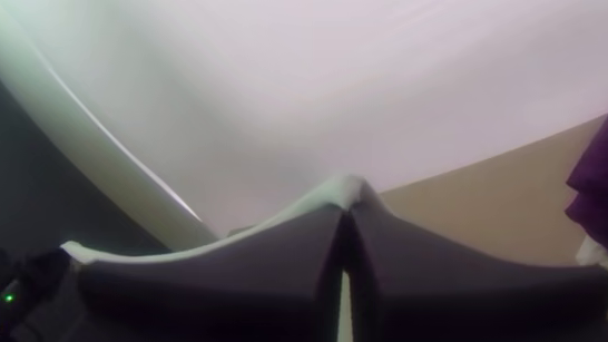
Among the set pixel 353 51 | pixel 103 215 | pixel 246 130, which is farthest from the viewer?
pixel 103 215

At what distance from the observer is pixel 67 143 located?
1.445 metres

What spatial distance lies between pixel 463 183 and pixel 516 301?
59.2cm

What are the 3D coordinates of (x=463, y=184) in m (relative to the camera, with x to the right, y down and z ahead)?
(0.255, 0.027, 0.579)

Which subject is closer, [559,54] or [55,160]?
[559,54]

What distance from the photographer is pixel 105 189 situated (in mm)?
1627

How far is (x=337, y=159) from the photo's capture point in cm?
91.1

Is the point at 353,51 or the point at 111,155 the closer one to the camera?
the point at 353,51

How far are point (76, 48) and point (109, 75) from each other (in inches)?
5.85

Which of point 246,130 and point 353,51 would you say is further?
point 246,130

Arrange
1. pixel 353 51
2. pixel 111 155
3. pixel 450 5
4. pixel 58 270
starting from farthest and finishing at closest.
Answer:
pixel 111 155 → pixel 353 51 → pixel 450 5 → pixel 58 270

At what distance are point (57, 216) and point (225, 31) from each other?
4.426ft

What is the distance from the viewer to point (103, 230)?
1.644 m

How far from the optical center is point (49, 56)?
3.412 feet

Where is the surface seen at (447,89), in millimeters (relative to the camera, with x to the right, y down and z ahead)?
(267, -149, 669)

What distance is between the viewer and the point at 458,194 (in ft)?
1.892

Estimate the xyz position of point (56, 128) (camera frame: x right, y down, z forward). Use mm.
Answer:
(-1072, -133, 1391)

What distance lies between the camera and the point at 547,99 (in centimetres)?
59.6

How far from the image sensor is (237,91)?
2.823ft

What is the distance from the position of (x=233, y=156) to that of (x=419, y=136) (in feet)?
1.690

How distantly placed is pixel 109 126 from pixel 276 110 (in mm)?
696

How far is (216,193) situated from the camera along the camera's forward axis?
4.013 ft

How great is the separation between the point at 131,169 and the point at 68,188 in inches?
21.13
